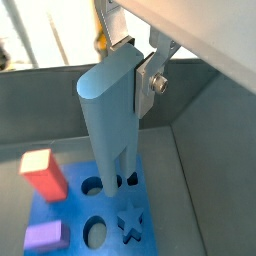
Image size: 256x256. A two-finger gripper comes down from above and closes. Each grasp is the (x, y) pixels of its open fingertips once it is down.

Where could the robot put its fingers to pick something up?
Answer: [[111, 218], [146, 228]]

